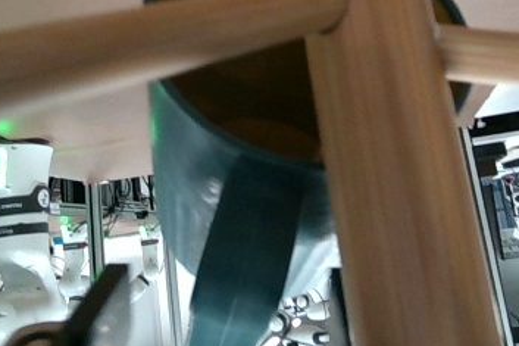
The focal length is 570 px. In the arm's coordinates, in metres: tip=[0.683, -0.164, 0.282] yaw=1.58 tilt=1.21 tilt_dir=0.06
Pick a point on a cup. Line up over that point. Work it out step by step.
Cup: pixel (247, 109)
Going straight down, the gripper lands: above the picture
Offset right in the picture ≈ 0.014 m
Offset up in the picture ≈ 0.014 m, ignoring height (the point only appears below the landing spot because of the viewpoint)
Picture right, in the arm's axes = (cos(yaw), sin(yaw)) = (cos(1.58), sin(1.58)) = (-0.009, 1.000)
Picture up, in the arm's axes = (-sin(yaw), cos(yaw)) = (-1.000, -0.009)
Move = offset right × picture right + offset up × picture up = 0.014 × (-0.009, 1.000) + 0.014 × (-1.000, -0.009) = (-0.014, 0.014) m
Goal = tip + move = (0.683, -0.164) + (-0.014, 0.014) = (0.669, -0.150) m
Length of the move = √((-0.014)² + 0.014²) = 0.01980 m
Already lined up (within 0.02 m)? 0.01980 < 0.02, so yes
